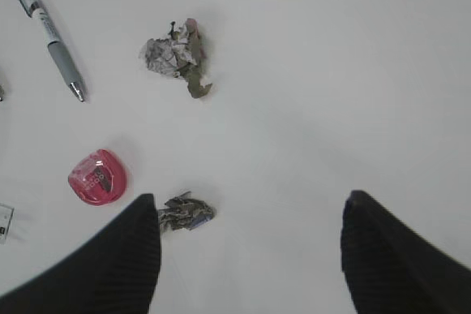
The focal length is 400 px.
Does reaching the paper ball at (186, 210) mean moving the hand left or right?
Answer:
left
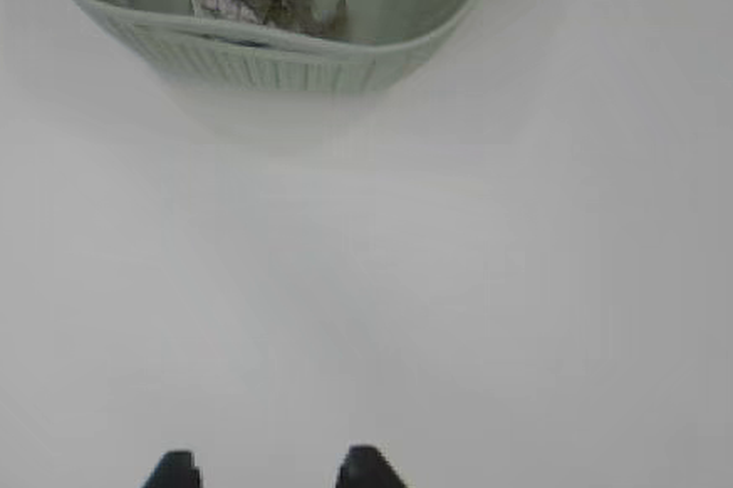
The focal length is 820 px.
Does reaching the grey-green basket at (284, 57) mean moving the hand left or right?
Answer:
right
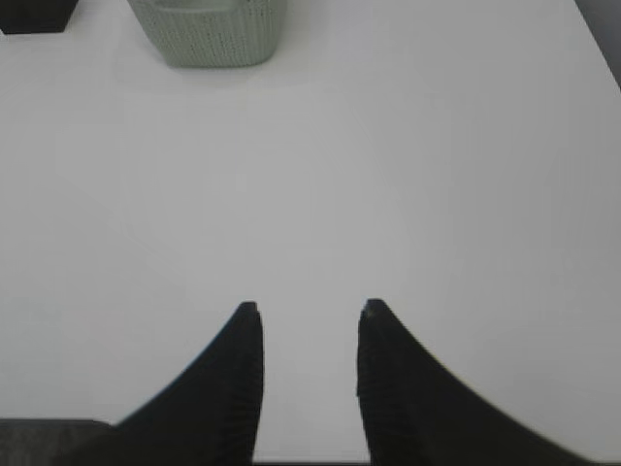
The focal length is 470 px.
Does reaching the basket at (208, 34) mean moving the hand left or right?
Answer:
left
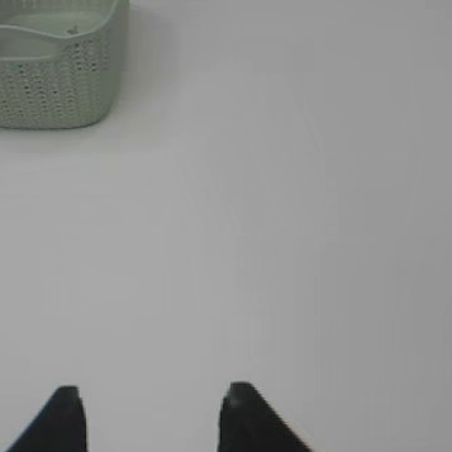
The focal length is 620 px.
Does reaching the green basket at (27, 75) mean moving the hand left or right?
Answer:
left
